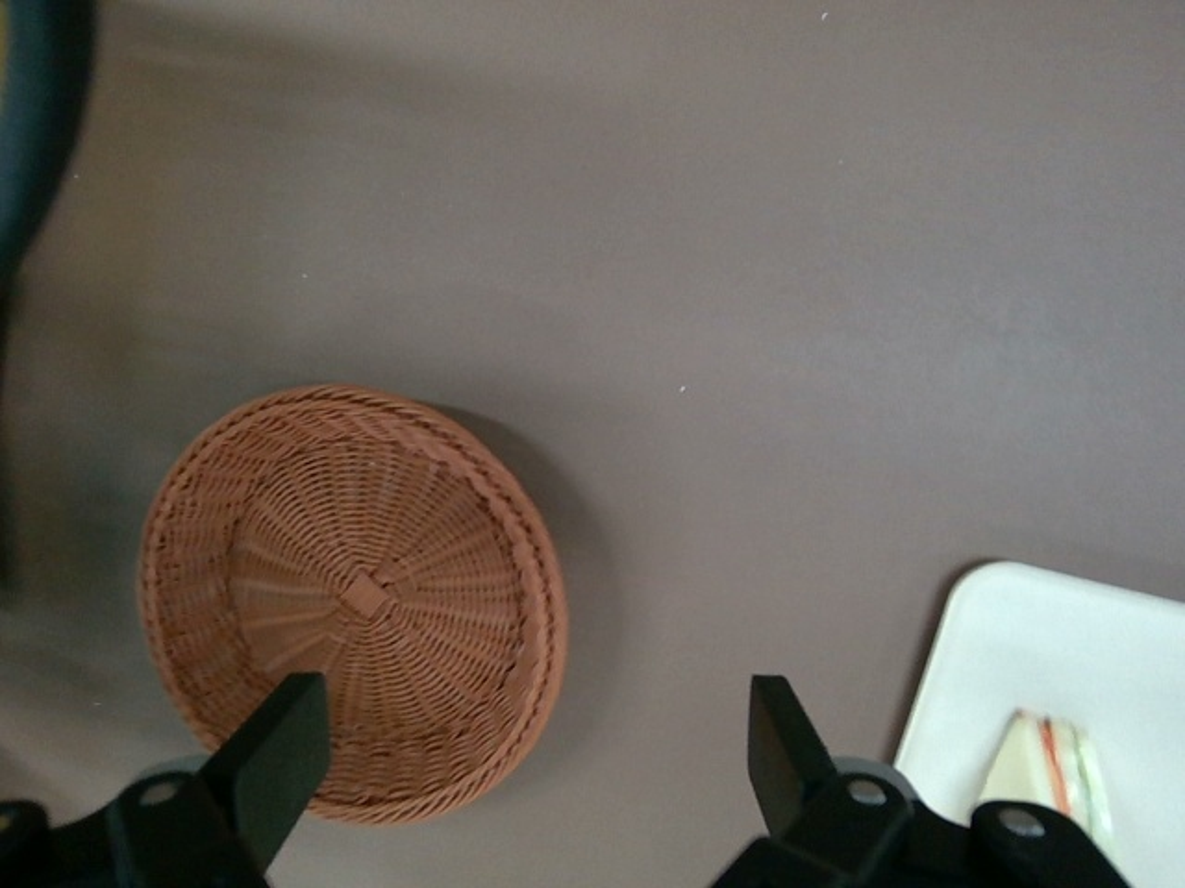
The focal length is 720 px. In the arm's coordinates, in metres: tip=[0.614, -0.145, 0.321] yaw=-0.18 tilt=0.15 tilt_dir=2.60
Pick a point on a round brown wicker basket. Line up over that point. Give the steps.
Round brown wicker basket: pixel (339, 535)
Going straight down, the gripper lands at: (645, 479)
Offset right in the picture ≈ -0.209 m
Offset up in the picture ≈ -0.038 m
Picture right, in the arm's axes = (cos(yaw), sin(yaw)) = (cos(-0.18), sin(-0.18)) = (0.984, -0.179)
Picture up, in the arm's axes = (-sin(yaw), cos(yaw)) = (0.179, 0.984)
Move = offset right * picture right + offset up * picture up = -0.209 * (0.984, -0.179) + (-0.038) * (0.179, 0.984) = (-0.212, 0.000) m
Goal = tip + move = (0.614, -0.145) + (-0.212, 0.000) = (0.402, -0.145) m
Distance to move = sqrt((-0.212)^2 + 0.000^2) = 0.212 m
Already lined up (within 0.02 m)? 0.212 >= 0.02, so no
